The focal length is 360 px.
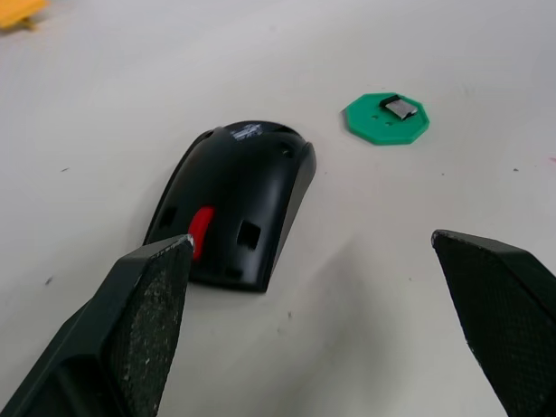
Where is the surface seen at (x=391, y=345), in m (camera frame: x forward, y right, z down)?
(0.124, 0.040, 0.048)

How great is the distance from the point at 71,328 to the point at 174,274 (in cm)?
3.0

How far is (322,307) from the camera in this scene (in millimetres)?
137

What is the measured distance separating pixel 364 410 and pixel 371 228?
0.244 feet

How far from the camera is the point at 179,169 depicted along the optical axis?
0.571 feet

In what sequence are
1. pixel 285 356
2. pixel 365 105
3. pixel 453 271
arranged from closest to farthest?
pixel 453 271, pixel 285 356, pixel 365 105

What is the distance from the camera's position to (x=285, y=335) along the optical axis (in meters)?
0.131

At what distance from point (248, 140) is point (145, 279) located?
0.353 feet

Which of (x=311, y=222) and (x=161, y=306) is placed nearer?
(x=161, y=306)

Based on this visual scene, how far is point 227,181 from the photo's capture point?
5.95 inches

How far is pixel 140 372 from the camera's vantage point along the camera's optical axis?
0.065 m

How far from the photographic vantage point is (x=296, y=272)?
149mm

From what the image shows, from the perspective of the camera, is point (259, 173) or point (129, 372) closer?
point (129, 372)

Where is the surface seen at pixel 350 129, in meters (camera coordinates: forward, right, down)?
(0.204, 0.042, -0.045)

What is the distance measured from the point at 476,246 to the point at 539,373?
0.028 metres

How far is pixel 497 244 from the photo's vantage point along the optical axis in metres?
0.081

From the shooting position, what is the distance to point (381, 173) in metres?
0.183
